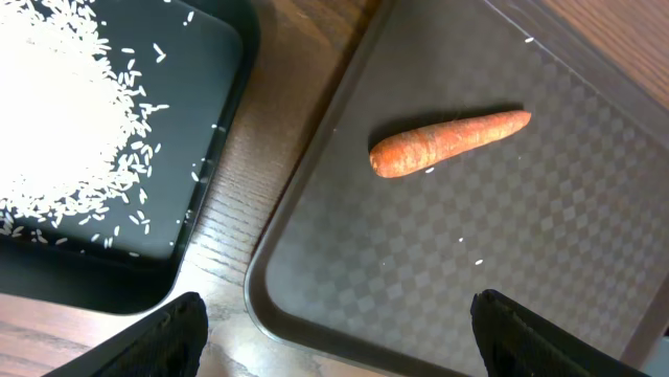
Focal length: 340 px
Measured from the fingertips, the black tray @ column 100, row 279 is 18.5 centimeters away.
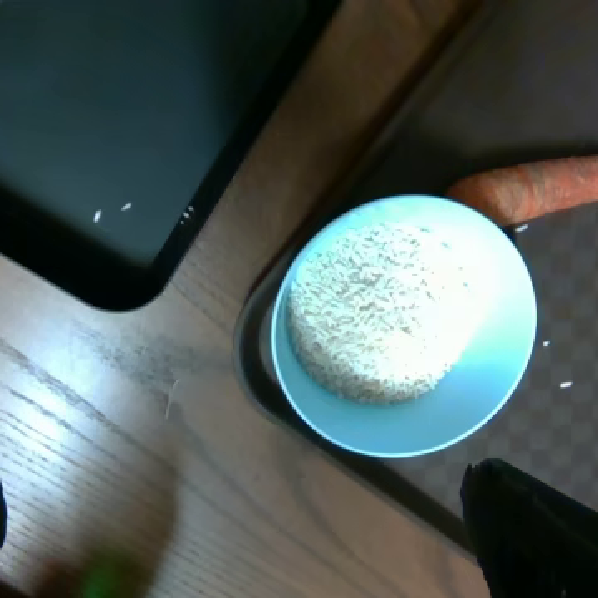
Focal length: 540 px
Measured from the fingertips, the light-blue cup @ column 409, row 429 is 19.2 centimeters away.
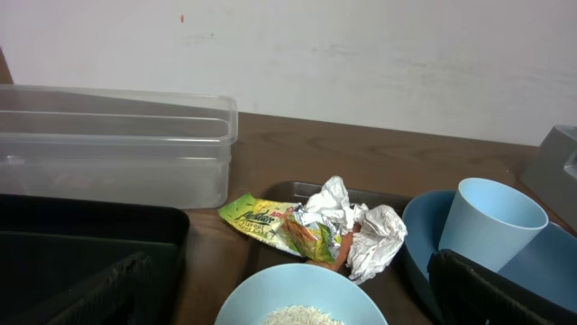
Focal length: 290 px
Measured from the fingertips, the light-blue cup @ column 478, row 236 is 24.6 centimeters away.
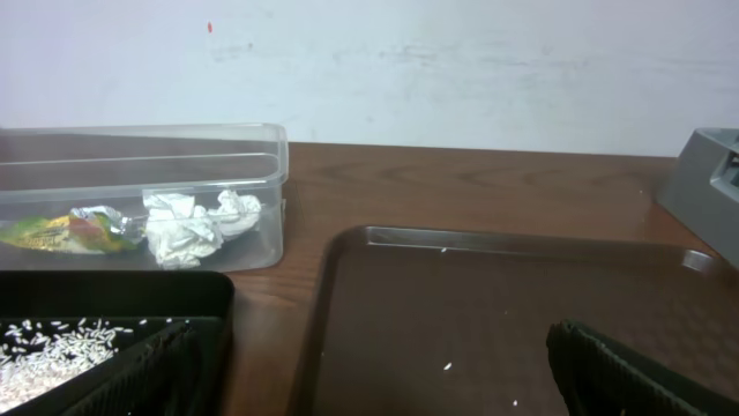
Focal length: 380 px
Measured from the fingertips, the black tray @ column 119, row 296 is 27.7 centimeters away.
